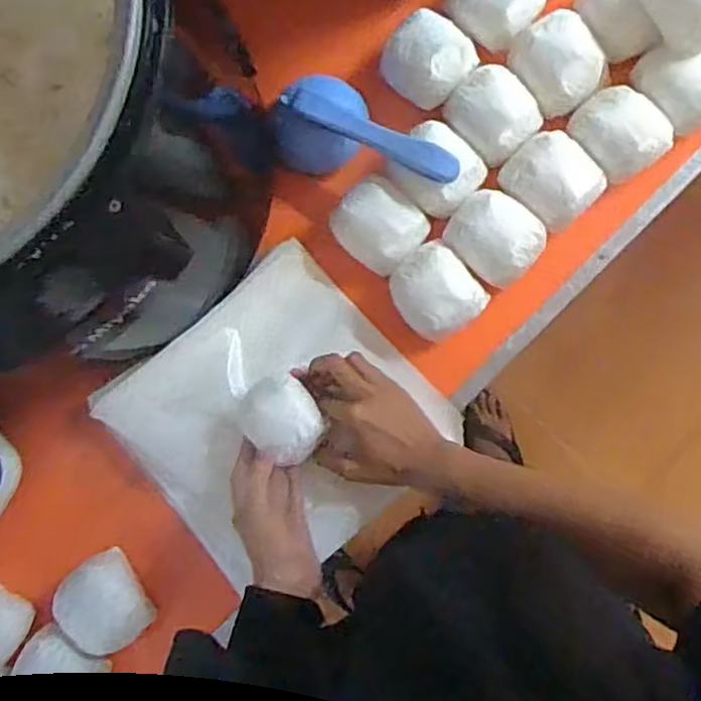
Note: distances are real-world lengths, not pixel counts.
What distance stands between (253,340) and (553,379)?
0.963 m

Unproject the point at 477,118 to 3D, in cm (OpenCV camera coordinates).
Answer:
(11.6, -21.1, 63.7)

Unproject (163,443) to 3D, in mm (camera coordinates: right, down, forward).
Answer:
(-184, 92, 690)

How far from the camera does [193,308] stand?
0.654m

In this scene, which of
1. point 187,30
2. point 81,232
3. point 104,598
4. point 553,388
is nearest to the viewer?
point 81,232

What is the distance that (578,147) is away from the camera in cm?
62.4

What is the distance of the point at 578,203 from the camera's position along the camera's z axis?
62.2 cm

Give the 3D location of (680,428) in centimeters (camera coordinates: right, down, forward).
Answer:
(68.9, 16.3, 146.1)

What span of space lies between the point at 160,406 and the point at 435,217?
0.320 m

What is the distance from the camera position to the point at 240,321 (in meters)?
0.674

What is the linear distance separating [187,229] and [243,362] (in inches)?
5.62

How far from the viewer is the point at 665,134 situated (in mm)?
616

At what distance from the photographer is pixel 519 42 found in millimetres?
662

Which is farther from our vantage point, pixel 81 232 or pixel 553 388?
pixel 553 388

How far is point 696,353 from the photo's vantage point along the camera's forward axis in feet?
4.769

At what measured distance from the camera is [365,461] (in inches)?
23.98

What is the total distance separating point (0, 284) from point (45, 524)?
0.379m

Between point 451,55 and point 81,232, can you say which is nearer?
point 81,232

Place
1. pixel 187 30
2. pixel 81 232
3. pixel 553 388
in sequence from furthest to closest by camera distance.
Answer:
pixel 553 388 → pixel 187 30 → pixel 81 232

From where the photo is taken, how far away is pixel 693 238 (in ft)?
4.697

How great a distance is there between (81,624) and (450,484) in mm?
368

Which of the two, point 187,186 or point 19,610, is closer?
point 187,186

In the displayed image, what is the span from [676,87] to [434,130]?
0.216m
